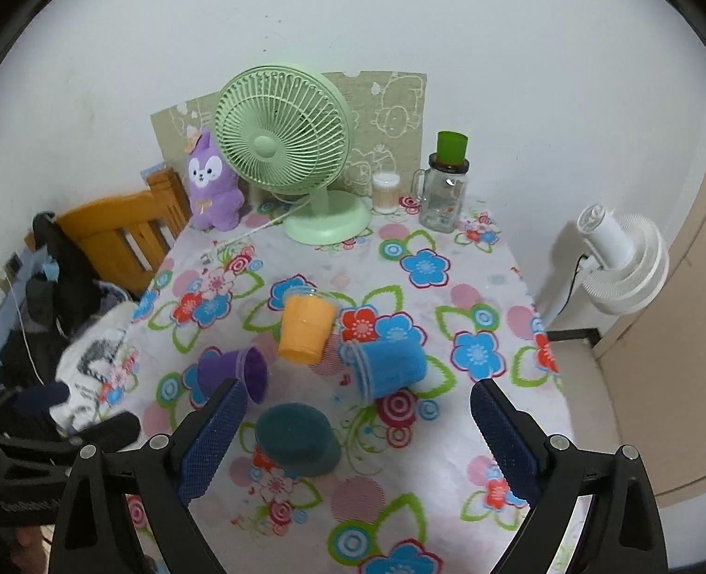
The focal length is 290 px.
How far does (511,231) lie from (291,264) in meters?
0.581

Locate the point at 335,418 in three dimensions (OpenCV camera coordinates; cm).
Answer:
(-2.1, 15.3, 31.1)

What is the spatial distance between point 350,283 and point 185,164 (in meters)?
0.503

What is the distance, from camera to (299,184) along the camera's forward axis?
405 millimetres

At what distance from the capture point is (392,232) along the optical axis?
0.533m

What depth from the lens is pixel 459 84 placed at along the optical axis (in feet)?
1.407

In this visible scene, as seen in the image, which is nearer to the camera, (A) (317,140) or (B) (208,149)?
(A) (317,140)

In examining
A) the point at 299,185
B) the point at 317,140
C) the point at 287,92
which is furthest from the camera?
the point at 299,185

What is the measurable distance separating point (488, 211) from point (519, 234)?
0.630 feet

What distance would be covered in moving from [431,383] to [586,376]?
1244 mm

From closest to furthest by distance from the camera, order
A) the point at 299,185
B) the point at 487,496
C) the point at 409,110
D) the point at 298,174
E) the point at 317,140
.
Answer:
the point at 487,496, the point at 317,140, the point at 298,174, the point at 299,185, the point at 409,110

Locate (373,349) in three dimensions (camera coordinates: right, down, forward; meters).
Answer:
(0.021, 0.065, 0.297)

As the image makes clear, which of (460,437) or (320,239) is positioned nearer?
(460,437)

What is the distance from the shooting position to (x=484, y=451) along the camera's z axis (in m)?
0.267

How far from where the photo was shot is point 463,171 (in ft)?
1.423

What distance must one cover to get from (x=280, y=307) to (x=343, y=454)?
0.769ft

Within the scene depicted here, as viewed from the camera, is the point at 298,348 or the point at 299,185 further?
the point at 299,185

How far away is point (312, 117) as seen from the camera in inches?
12.11

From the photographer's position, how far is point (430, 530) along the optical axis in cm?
21.2

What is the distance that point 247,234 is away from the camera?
21.99 inches

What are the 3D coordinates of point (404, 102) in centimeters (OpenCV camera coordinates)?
(9.8, -36.3, 47.3)

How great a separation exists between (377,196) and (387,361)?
37.2 cm

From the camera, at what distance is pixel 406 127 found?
511 mm
